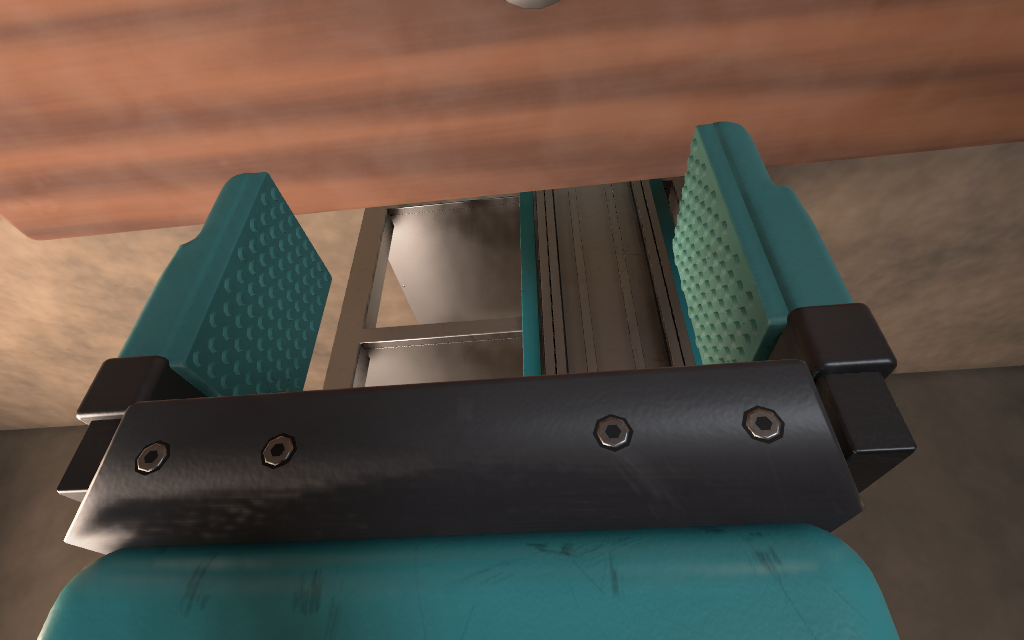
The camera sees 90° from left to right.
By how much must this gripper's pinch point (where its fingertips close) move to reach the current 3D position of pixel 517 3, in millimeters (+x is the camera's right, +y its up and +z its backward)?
(9, 143, -148)

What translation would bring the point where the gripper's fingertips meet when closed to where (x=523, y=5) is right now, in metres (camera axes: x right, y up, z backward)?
(0.013, 0.142, -0.148)

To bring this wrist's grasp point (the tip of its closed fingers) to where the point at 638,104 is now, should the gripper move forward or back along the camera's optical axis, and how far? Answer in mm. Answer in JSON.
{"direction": "forward", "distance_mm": 205}

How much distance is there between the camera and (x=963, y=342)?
1.879 meters

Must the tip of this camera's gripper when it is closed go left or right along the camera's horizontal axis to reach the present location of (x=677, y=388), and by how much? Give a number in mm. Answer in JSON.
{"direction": "right", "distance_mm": 27}

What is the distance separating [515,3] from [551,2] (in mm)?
19

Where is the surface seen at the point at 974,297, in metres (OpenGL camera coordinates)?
(1.497, 0.073, -1.665)

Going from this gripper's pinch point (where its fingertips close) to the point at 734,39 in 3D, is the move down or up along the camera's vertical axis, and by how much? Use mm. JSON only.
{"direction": "up", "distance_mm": 137}

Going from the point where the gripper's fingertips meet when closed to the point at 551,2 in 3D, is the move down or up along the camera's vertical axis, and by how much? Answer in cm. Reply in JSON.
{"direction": "up", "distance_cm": 14.3}

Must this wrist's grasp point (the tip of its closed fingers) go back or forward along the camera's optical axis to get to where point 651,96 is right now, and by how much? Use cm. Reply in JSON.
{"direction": "forward", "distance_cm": 20.1}

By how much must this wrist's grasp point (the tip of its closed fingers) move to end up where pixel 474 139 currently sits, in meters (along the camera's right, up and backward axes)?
(-0.019, 0.097, -0.225)

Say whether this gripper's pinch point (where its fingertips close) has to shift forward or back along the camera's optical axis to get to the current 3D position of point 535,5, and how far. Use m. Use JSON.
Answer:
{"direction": "forward", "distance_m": 0.148}

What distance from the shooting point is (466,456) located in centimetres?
6.4

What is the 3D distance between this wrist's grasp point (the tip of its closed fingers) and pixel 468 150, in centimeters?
25.1

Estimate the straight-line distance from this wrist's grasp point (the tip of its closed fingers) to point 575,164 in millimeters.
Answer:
262

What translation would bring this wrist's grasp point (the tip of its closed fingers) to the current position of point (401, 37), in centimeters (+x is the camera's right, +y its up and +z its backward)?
(-5.8, 13.7, -17.0)

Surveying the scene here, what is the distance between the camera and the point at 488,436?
65 mm

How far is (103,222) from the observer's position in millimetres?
413
